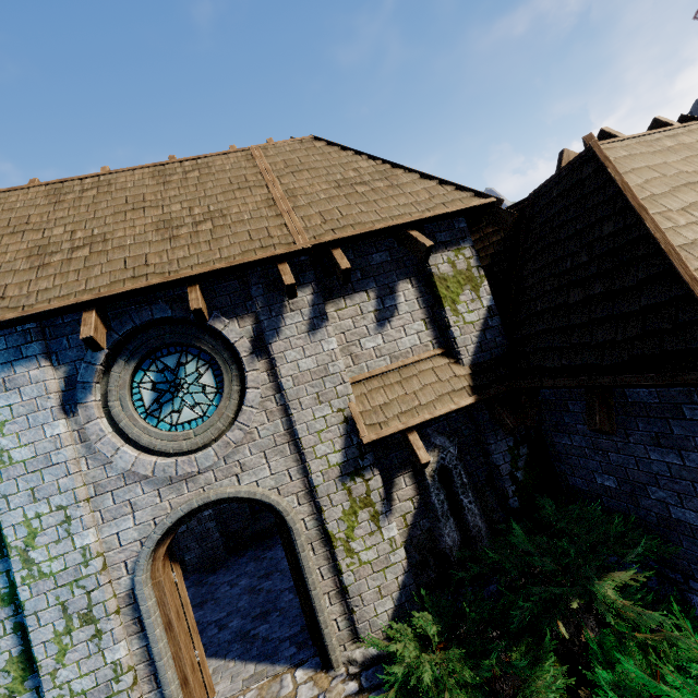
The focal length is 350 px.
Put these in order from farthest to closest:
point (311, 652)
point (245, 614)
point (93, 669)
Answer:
point (245, 614)
point (311, 652)
point (93, 669)

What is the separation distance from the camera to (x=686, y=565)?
434cm

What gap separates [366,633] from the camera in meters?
5.04

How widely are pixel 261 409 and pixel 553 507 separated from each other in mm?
4553

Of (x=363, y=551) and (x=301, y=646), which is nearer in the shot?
(x=363, y=551)

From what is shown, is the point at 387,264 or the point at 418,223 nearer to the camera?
the point at 418,223

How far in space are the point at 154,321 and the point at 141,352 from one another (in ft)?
1.67

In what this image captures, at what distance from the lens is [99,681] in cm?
439

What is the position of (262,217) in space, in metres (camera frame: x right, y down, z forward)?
(-1.44, -2.18, 5.80)

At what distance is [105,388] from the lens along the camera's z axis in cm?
506

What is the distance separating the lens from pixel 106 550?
4.67 m

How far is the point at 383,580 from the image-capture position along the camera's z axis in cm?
517

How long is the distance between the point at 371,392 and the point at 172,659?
454cm

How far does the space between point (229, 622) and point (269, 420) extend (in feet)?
15.4

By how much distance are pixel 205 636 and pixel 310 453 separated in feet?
15.4

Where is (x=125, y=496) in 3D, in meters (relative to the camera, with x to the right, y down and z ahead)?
(-3.06, 2.03, 4.79)

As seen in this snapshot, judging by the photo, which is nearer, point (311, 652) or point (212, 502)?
point (212, 502)

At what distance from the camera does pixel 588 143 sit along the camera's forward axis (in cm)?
567

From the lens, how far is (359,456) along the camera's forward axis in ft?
17.5

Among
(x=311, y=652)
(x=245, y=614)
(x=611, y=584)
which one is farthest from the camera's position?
(x=245, y=614)

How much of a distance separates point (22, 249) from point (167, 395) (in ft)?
10.4

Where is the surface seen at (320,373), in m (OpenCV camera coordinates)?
(-0.44, 0.38, 5.37)

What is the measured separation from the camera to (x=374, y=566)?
5.17 m
